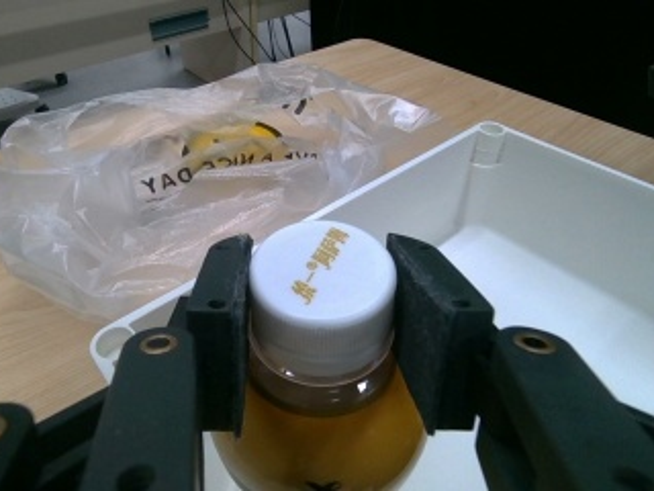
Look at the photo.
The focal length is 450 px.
What distance is the white screw cap near (x=321, y=281) from the camera at (mm)? -> The white screw cap near (x=321, y=281) is at a depth of 87 millimetres.
I need the width of the white screw cap near (x=321, y=281). Give it in mm. -> Measured across, the white screw cap near (x=321, y=281) comes to 27 millimetres.
